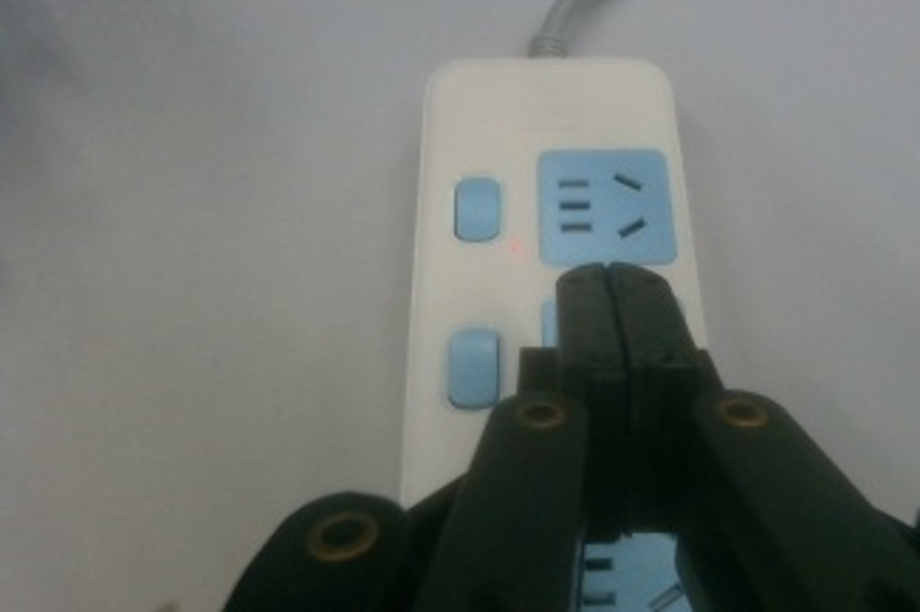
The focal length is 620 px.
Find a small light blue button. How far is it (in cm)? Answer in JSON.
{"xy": [475, 339], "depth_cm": 14.3}
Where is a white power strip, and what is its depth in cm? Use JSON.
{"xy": [551, 156], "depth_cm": 16.6}
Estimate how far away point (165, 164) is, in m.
0.194
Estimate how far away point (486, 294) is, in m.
0.150
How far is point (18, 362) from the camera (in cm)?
16.8
